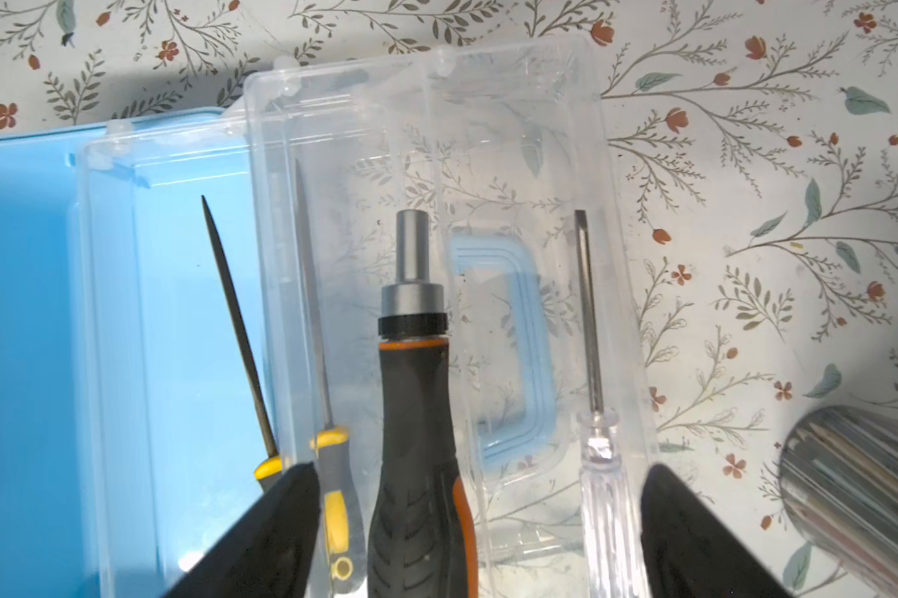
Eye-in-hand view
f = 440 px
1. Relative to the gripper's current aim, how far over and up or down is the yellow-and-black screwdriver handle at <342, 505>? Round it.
6 cm to the left, then 9 cm down
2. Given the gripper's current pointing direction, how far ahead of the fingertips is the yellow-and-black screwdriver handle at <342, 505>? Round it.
5 cm
